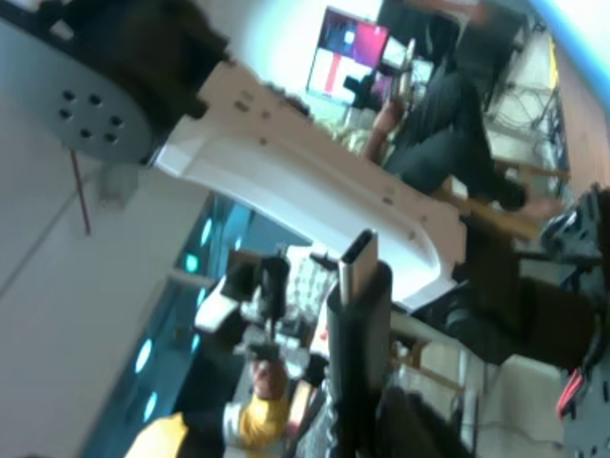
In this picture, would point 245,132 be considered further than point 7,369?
No

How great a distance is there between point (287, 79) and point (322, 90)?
25.77 inches

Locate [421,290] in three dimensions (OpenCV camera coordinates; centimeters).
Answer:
(7.8, 4.1, 34.1)

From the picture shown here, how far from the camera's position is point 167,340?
4.27 metres

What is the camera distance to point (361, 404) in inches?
3.52

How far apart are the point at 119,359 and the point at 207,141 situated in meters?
4.07

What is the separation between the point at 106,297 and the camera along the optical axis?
418.7 centimetres

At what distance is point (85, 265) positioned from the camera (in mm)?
4242

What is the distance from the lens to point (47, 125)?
0.949ft

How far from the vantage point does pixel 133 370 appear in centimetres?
409.9

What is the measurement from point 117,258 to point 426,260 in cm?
431.8

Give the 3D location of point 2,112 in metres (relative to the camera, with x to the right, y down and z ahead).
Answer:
(-1.871, -0.729, 3.503)

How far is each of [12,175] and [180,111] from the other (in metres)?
3.89

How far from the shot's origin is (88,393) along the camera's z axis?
12.676ft

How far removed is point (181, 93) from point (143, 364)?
4.18 metres

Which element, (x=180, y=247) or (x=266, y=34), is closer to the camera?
(x=266, y=34)

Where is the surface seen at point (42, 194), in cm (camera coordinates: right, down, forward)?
(-186.3, -25.0, 400.5)

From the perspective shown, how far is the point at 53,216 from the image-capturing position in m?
4.20

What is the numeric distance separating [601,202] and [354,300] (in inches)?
17.67

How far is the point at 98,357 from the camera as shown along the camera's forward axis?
3.98 m

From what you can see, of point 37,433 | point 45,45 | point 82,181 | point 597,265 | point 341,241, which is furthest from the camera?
point 82,181

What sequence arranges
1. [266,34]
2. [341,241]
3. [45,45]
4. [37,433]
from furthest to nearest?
[266,34]
[37,433]
[341,241]
[45,45]

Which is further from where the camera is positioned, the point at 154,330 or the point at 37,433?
the point at 154,330
